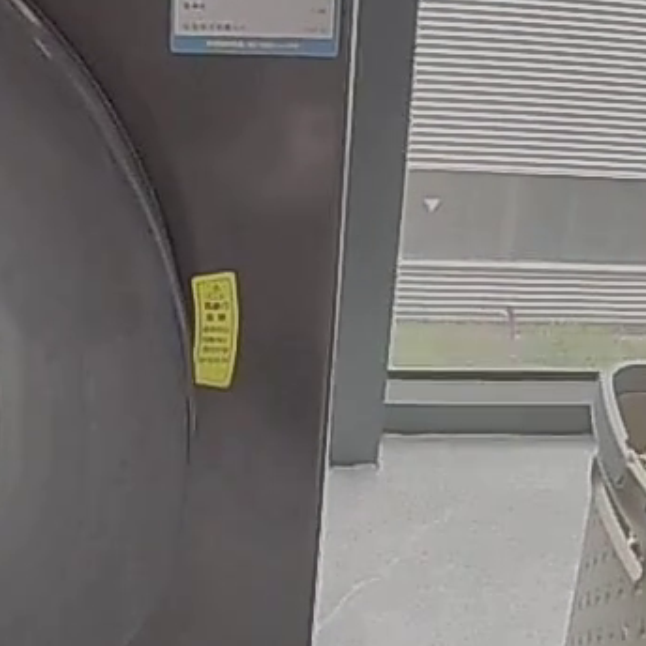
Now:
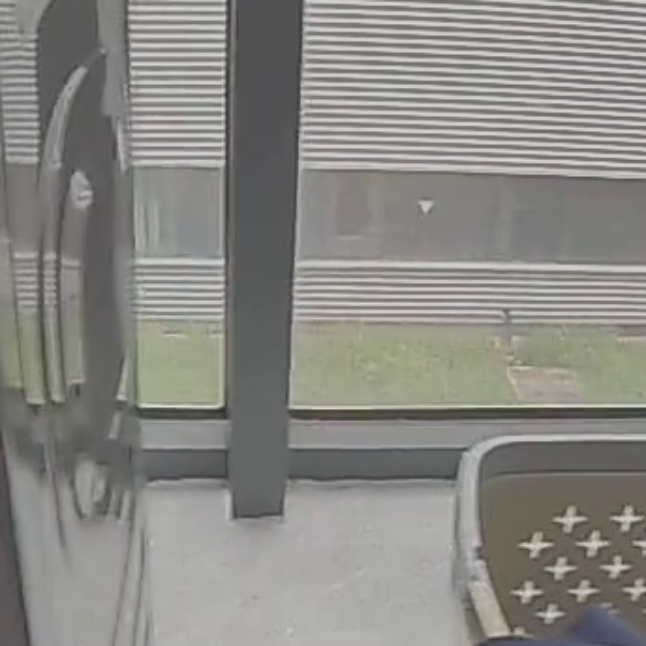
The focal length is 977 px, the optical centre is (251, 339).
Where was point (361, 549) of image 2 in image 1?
[451, 494]
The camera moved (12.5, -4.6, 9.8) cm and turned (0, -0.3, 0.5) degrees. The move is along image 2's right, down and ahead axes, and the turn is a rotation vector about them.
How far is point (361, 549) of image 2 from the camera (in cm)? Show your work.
In image 1: (451, 494)
Lens distortion: small
Without the rotation = (451, 494) rotated by (0, 0.3, -0.5) degrees = (458, 492)
Disparity in x = 458 − 361 = 97 px
Pixels from centre = 458 − 251 = 207 px
Depth = (focal length × move right − pixels from centre × move ahead) ÷ disparity = (977 × 12.5 − 207 × 9.8) ÷ 97 = (12212.5 − 2028.6) ÷ 97 = 10183.9 ÷ 97 = 105.0 cm
